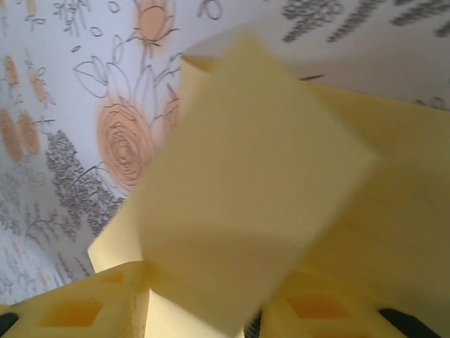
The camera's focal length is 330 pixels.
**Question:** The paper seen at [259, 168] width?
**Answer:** 3.8 centimetres

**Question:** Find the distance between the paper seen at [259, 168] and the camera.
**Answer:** 6.8 centimetres

